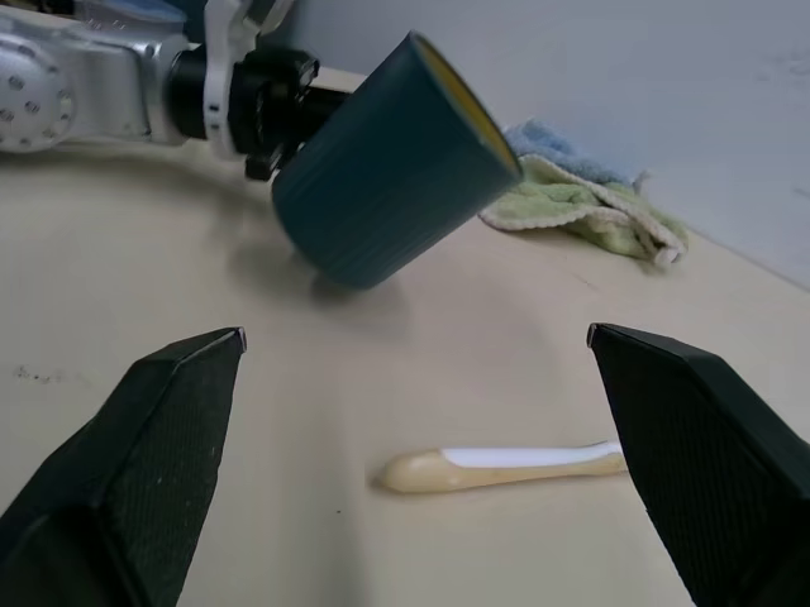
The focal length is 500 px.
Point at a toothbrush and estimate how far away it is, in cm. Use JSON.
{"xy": [506, 465], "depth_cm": 19.1}
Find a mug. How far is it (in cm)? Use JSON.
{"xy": [380, 177], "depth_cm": 19.9}
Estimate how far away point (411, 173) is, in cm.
19.5
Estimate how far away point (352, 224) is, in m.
0.213
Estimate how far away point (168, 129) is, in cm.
28.2
